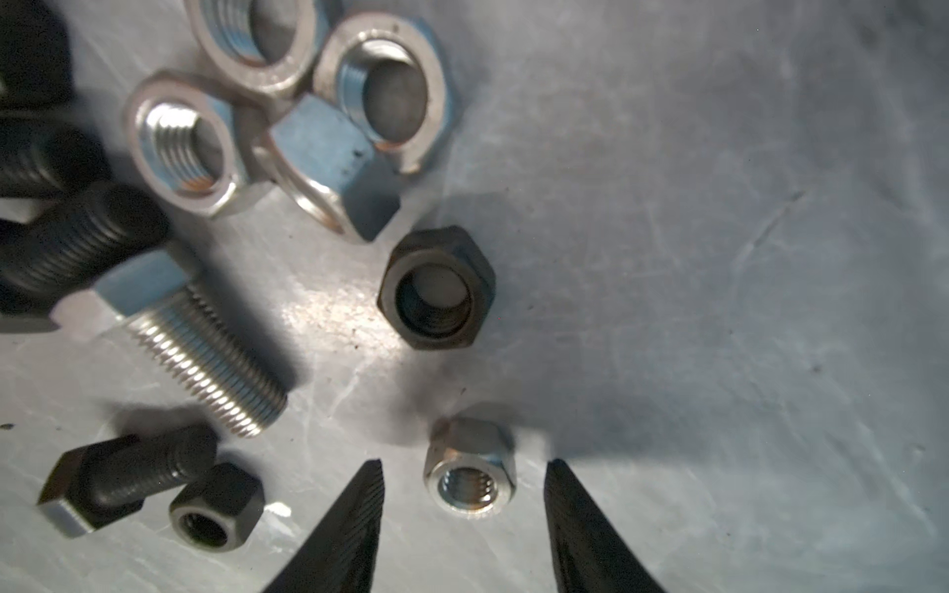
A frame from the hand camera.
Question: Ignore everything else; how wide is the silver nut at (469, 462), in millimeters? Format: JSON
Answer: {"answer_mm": 25}

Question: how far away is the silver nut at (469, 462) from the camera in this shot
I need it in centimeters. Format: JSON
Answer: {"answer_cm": 8.9}

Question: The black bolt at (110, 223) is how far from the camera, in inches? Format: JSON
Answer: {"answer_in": 2.8}

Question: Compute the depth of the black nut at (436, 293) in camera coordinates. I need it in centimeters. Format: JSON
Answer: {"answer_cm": 8.4}

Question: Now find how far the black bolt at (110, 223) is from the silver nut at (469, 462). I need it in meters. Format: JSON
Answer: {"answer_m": 0.097}

